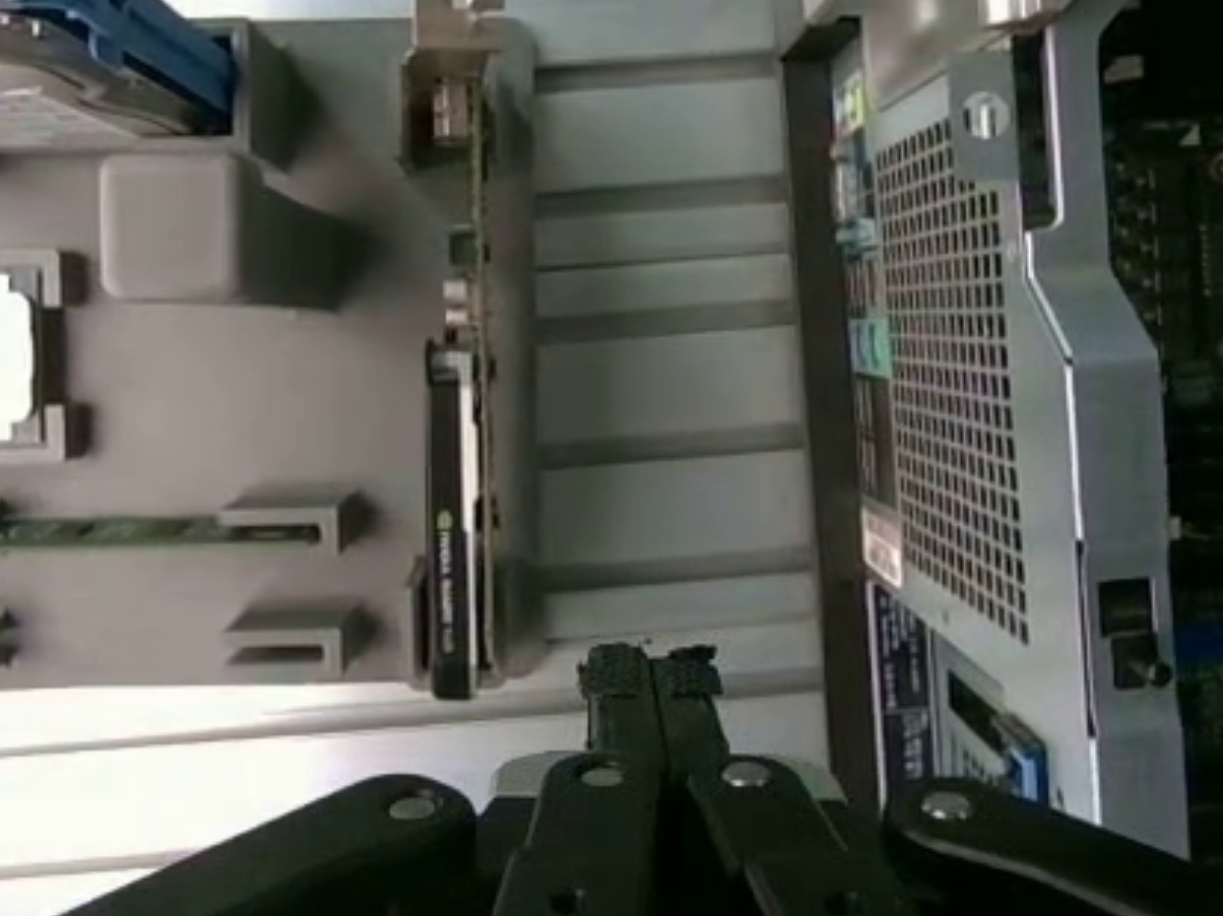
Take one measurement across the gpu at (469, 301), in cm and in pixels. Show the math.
True size ≈ 17.1 cm
Opposite edges: (463, 0), (477, 692)
Size in the image = sqrt((477 - 463)^2 + (692 - 0)^2) = 692 px
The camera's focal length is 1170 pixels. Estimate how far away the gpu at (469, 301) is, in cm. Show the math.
Depth = focal length * true size / size in the image = 1170 * 17.1 / 692 = 28.9 cm
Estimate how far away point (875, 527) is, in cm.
34.0
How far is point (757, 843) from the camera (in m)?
0.095
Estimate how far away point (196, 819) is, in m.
0.374
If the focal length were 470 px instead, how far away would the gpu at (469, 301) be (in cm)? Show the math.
Depth = focal length * true size / size in the image = 470 * 17.1 / 692 = 11.6 cm
